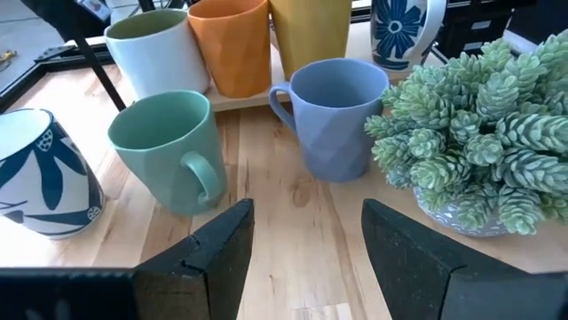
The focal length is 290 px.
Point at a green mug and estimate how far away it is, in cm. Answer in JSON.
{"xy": [162, 132], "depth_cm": 29.0}
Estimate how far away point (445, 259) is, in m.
0.063
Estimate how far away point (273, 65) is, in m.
0.410
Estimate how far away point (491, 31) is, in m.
0.607
